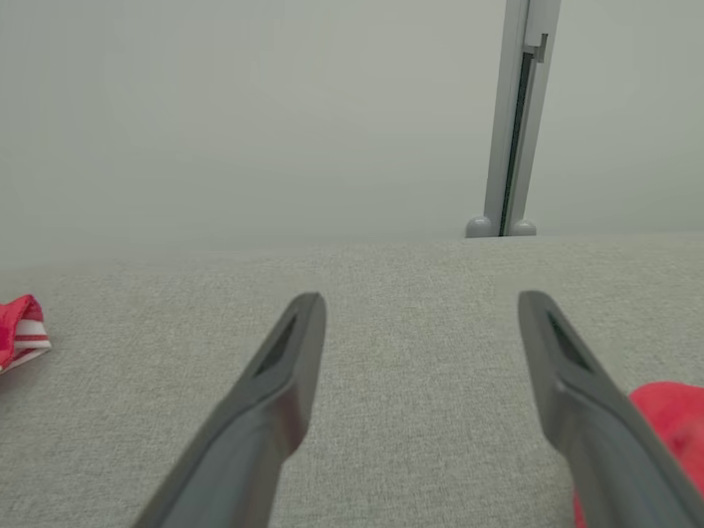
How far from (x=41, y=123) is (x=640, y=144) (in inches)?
31.79

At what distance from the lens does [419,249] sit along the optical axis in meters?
0.413

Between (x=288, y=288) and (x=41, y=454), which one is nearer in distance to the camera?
(x=41, y=454)

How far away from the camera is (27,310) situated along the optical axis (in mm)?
305

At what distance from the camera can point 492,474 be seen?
21.0cm

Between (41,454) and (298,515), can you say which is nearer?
(298,515)

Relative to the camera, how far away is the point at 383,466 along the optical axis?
22.0cm

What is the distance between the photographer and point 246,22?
0.609 meters

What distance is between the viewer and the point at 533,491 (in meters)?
0.200

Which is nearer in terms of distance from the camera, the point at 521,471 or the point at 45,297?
the point at 521,471

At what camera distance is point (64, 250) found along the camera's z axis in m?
0.768

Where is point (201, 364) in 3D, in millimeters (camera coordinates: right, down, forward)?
(-84, 57, 294)

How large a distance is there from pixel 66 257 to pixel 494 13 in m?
0.689

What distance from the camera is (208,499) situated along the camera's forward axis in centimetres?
6.4

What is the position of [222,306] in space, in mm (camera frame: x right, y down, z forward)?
(-86, 29, 349)

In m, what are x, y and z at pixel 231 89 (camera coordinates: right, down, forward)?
(-0.150, -0.221, 0.650)

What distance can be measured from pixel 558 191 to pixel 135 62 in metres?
0.587

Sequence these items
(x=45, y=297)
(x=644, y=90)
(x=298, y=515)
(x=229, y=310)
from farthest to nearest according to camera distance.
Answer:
(x=644, y=90) > (x=45, y=297) > (x=229, y=310) > (x=298, y=515)

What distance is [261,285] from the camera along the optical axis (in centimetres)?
37.1

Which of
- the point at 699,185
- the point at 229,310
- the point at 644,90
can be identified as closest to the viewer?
the point at 229,310

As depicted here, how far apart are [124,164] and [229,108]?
0.542 ft

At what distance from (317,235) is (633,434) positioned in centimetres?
70.2

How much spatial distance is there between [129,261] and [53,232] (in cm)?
41.5
